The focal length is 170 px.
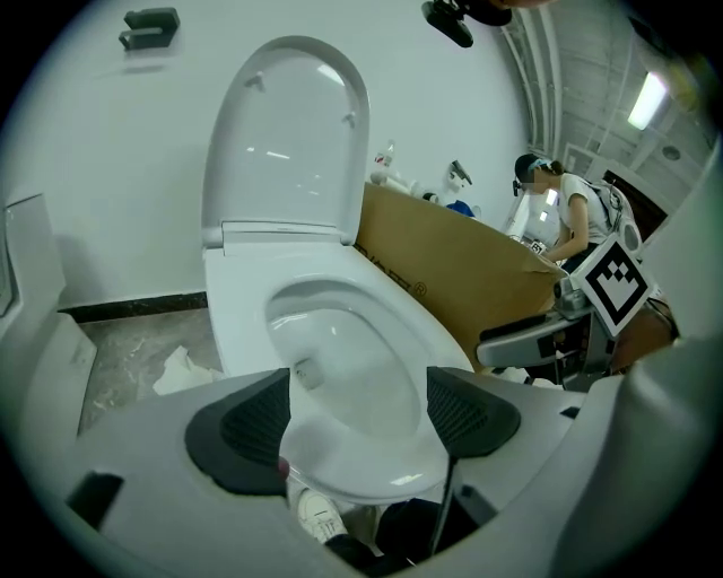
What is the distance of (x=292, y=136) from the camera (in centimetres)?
30.3

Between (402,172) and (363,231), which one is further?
(402,172)

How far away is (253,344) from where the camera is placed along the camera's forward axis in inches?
6.56

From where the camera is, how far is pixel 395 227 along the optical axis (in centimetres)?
42.6

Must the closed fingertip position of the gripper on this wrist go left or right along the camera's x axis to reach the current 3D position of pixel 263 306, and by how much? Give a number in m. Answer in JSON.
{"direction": "left", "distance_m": 0.146}

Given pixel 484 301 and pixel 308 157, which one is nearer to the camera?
pixel 484 301

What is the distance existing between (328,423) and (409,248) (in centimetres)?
38.0

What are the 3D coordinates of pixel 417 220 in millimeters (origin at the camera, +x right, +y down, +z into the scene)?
(136, -157, 381)

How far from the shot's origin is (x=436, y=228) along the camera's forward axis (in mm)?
348

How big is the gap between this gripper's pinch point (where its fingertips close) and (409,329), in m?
0.22

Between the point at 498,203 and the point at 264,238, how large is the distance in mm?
2822

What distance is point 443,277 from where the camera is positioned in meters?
0.34

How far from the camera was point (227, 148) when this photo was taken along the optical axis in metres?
0.23

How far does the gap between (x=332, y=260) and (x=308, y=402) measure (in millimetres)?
312

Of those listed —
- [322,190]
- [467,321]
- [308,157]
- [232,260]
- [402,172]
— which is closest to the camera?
[232,260]

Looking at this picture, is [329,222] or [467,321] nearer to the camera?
[467,321]

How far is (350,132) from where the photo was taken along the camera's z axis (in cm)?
38.1

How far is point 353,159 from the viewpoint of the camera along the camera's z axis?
0.42 m

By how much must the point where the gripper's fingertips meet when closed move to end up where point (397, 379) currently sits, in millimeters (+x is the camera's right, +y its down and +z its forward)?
(74, 154, 238)

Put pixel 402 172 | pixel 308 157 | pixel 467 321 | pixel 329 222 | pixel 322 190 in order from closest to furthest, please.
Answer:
pixel 467 321, pixel 308 157, pixel 322 190, pixel 329 222, pixel 402 172

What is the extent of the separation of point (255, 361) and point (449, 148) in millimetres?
1429

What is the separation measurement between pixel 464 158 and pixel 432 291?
1365 millimetres

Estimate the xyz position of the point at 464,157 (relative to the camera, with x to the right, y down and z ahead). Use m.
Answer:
(0.805, -0.997, 1.012)

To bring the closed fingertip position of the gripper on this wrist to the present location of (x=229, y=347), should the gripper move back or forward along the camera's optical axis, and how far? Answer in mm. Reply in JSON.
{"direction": "forward", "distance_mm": 40}

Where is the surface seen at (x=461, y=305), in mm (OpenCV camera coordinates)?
(207, 39, 320)

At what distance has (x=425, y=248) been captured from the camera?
37.2cm

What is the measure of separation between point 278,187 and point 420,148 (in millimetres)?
887
